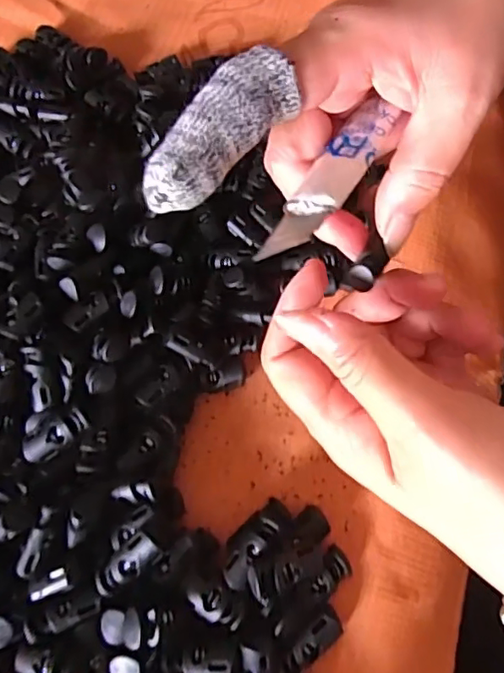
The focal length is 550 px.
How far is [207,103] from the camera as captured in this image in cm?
14.7

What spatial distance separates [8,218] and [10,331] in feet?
0.190

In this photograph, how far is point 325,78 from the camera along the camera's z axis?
0.502 ft

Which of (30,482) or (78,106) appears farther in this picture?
(78,106)

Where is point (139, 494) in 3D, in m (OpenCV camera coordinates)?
(-0.041, 0.058, 0.249)

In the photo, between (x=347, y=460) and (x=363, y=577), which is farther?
(x=363, y=577)

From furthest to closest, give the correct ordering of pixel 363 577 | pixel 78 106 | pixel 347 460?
pixel 78 106
pixel 363 577
pixel 347 460

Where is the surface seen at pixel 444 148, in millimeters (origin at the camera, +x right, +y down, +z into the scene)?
(66, -64, 167)

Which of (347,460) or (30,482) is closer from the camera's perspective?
(347,460)

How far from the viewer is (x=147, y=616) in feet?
0.771

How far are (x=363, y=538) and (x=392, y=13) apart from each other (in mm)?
210

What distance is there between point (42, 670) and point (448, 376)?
0.181 m

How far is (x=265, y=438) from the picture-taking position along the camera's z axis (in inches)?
10.48

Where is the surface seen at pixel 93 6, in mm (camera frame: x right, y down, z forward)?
(-100, -215, 338)

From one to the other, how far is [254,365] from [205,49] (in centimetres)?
19.7

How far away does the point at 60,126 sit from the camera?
291 millimetres

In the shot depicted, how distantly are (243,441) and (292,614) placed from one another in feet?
0.228

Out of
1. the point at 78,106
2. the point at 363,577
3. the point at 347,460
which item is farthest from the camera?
the point at 78,106

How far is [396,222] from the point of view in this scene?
0.186m

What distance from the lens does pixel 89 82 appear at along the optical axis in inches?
12.01

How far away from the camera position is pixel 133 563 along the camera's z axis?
240 mm

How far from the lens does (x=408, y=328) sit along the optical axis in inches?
8.40

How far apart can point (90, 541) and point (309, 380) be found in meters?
0.112
